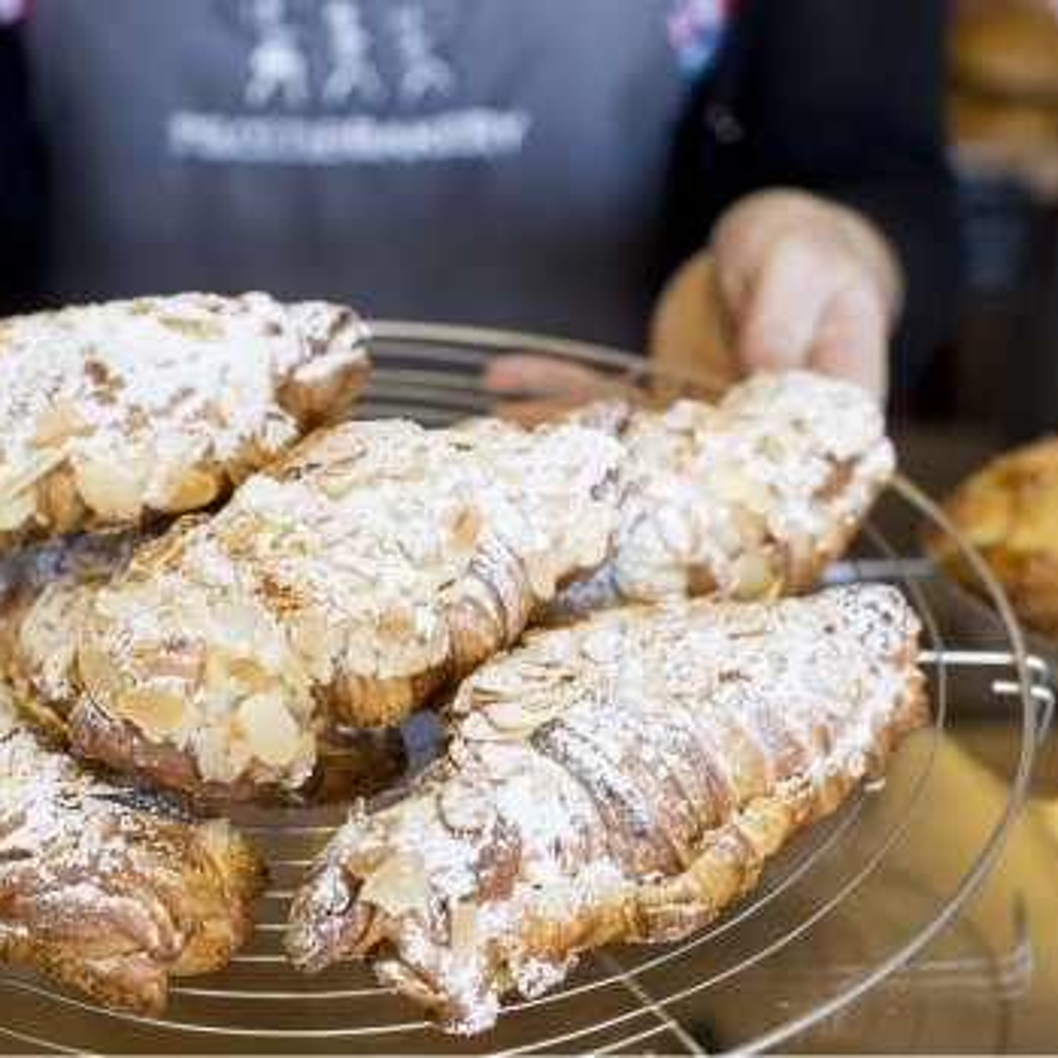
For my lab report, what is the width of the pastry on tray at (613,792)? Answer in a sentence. I'd put it at 73 millimetres.
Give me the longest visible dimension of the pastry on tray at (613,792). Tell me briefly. Approximately 155 millimetres.
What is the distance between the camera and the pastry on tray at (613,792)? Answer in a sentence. That's 687 millimetres.
